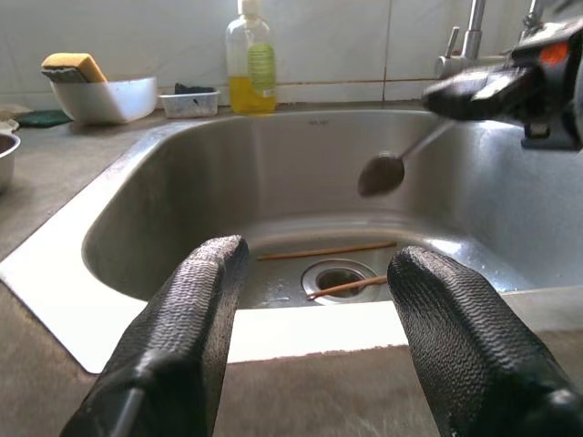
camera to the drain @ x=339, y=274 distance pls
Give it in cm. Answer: around 53.2 cm
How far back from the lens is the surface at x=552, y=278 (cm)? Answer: around 40.3 cm
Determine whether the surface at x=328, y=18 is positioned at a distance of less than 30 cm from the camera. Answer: nope
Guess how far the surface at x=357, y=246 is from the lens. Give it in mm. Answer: around 586 mm
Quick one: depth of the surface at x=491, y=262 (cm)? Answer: around 49.0 cm
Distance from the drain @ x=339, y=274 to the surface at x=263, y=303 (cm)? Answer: around 12.2 cm
